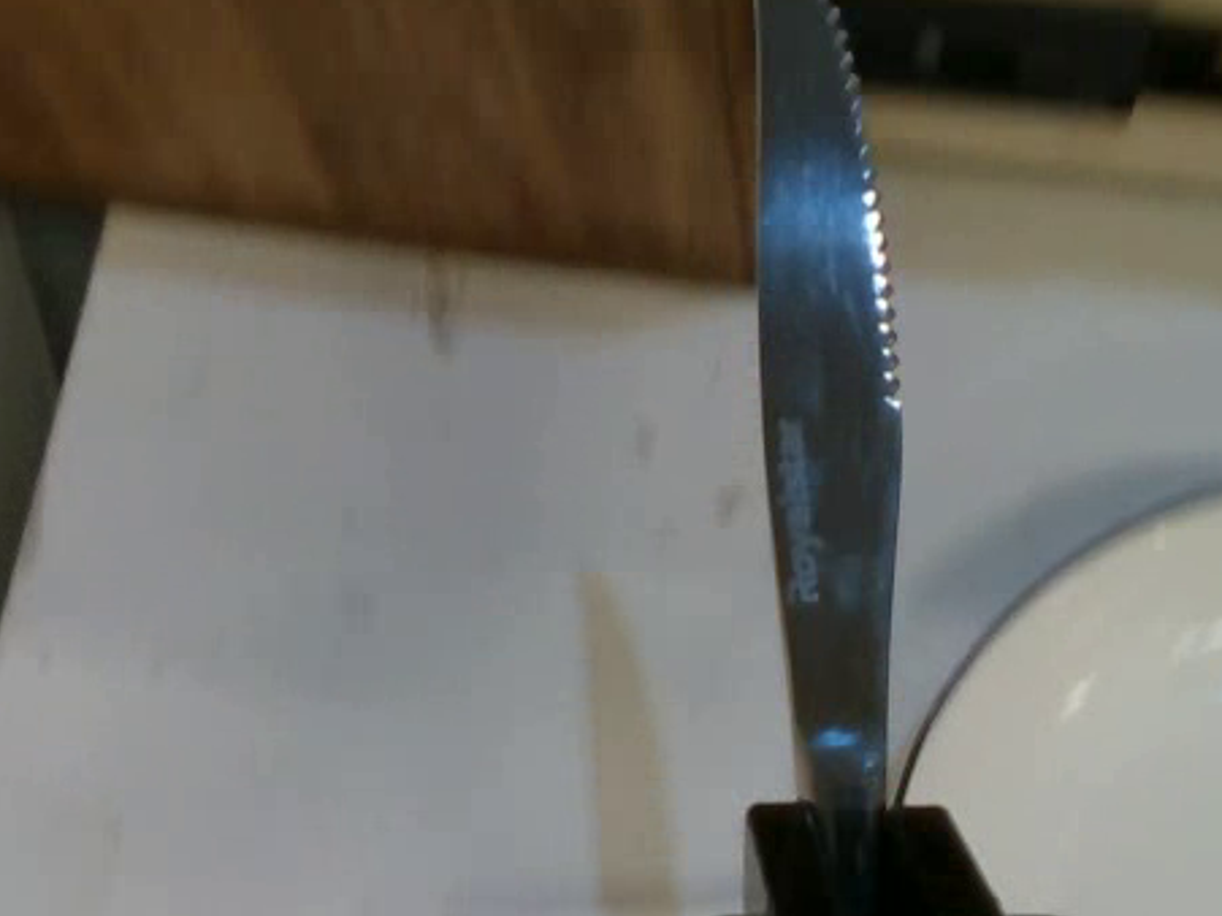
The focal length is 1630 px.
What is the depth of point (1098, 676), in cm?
34.8
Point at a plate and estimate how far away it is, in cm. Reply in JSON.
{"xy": [1209, 752], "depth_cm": 34.8}
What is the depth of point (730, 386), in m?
0.407
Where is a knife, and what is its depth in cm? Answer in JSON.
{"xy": [830, 424], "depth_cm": 17.5}
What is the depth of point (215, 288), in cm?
44.5
